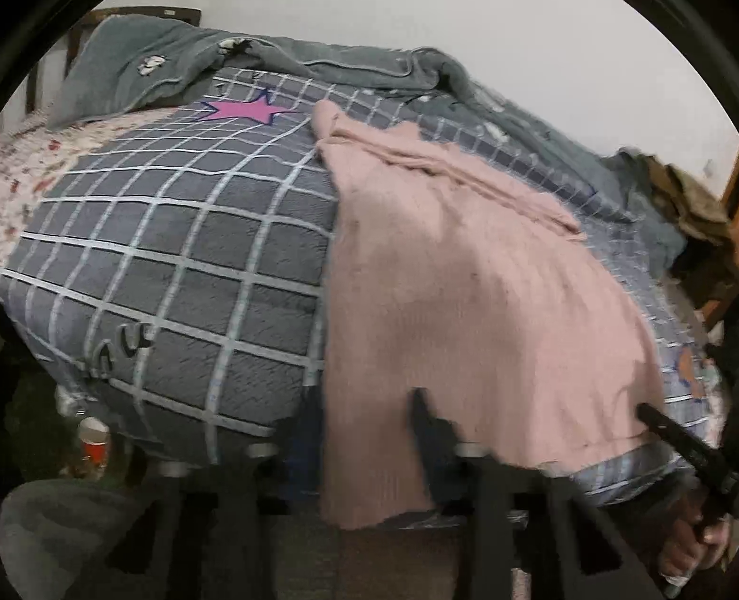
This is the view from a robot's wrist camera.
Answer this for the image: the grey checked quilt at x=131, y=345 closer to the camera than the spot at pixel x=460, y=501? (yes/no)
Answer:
no
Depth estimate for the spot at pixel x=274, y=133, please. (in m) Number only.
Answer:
0.270
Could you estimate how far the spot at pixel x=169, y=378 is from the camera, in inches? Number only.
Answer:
4.3
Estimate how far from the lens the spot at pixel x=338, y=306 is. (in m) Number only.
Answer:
0.137
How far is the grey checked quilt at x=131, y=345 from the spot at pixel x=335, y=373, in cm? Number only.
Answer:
10.4
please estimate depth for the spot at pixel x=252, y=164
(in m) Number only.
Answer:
0.192
